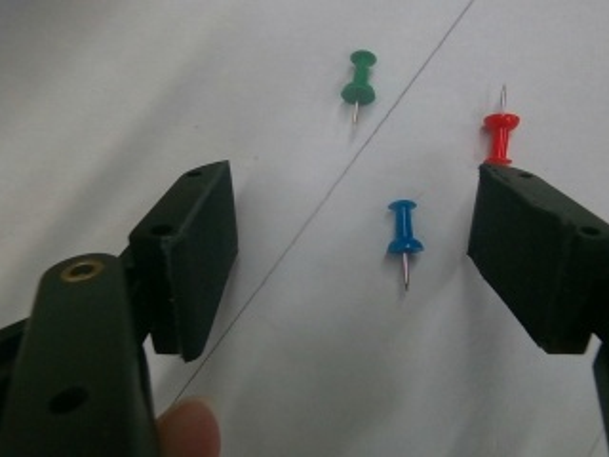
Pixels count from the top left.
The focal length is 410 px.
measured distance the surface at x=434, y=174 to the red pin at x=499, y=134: 20 mm
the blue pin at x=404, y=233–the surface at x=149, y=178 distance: 68 mm
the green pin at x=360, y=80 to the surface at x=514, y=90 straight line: 47 mm
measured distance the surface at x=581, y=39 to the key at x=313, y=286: not in this picture
